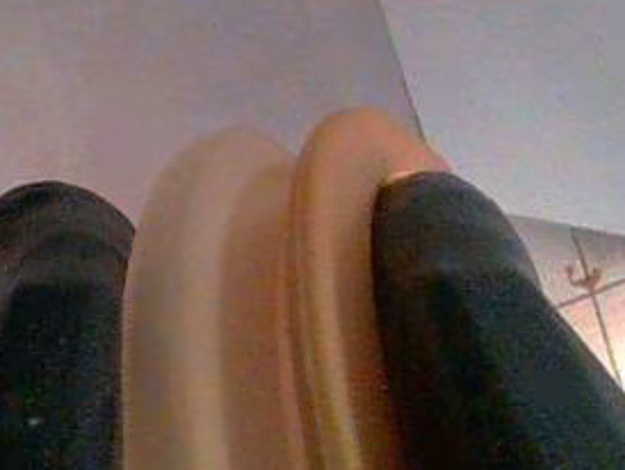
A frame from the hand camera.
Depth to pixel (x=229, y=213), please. Roughly 8 centimetres.
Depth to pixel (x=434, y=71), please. Roughly 60 centimetres.
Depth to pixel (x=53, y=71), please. Roughly 62 centimetres.
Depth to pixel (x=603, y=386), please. Roughly 7 centimetres.
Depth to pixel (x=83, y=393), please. Roughly 6 centimetres.
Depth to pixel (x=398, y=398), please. Roughly 7 centimetres.
